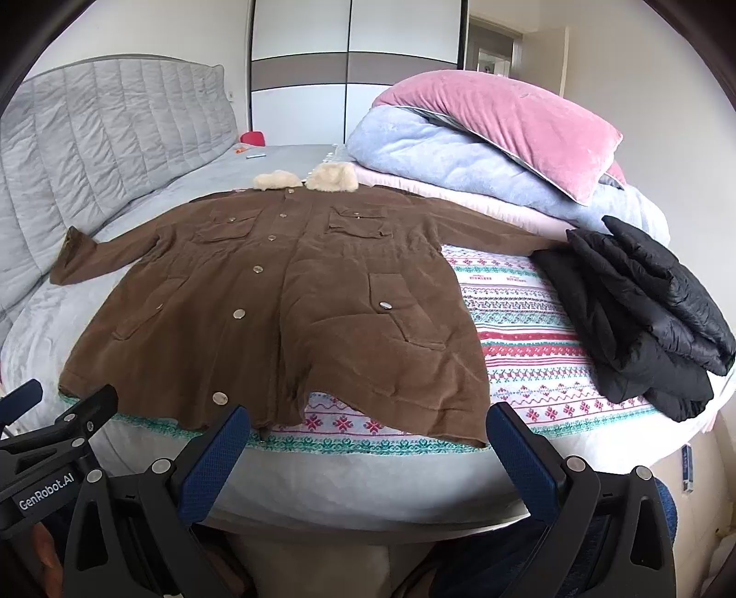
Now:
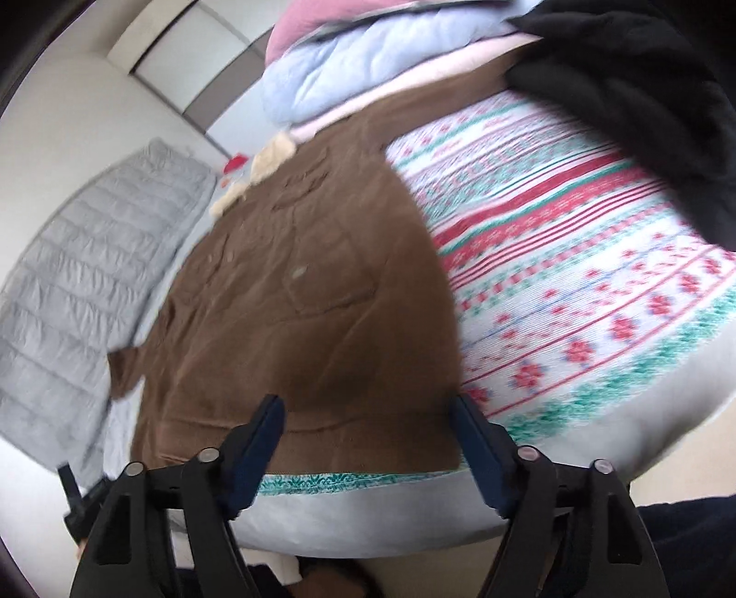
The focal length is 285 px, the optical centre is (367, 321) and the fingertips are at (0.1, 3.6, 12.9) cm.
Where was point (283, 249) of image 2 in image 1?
[355, 274]
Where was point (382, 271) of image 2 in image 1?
[449, 336]
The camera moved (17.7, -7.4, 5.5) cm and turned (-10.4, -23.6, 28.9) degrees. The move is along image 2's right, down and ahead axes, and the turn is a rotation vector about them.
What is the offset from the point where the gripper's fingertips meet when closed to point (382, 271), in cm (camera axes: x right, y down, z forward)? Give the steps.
In image 1: (449, 336)
Lens distortion: small
Without the rotation = (449, 336) rotated by (10.4, 23.6, -28.9) degrees = (583, 195)
Parallax in x = 583 - 382 = 201 px
Pixels from centre = 583 - 367 = 216 px
Depth = (focal length · move right - pixels from centre · move ahead) / parallax = (285 · 17.7 - 216 · 5.5) / 201 = (5044.5 - 1188) / 201 = 3856.5 / 201 = 19.2 cm
Right of the camera = (x - centre x) · depth / focal length = (382 - 367) · 19.2 / 285 = 1.0 cm
Down from the camera = (y - centre y) · depth / focal length = (271 - 321) · 19.2 / 285 = -3.4 cm
Offset = (right, down, depth) - fingertips = (1.0, -3.4, 19.2) - (0.1, 3.6, 12.9) = (0.9, -7.0, 6.3) cm
Is that point where the fingertips would close? no
